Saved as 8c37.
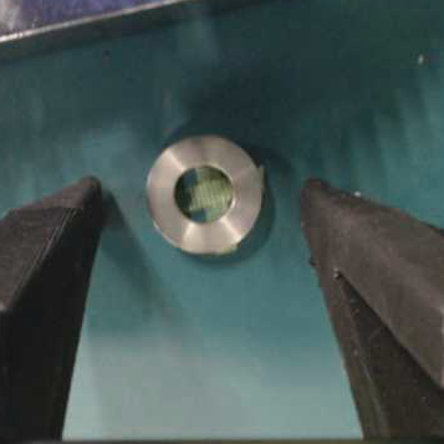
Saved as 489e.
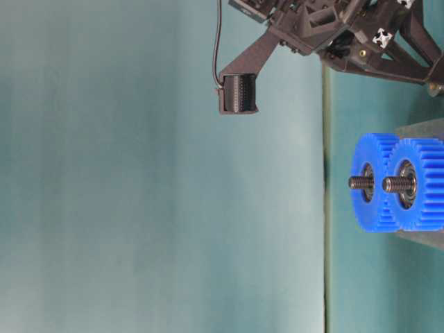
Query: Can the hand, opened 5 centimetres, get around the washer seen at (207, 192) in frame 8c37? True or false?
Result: true
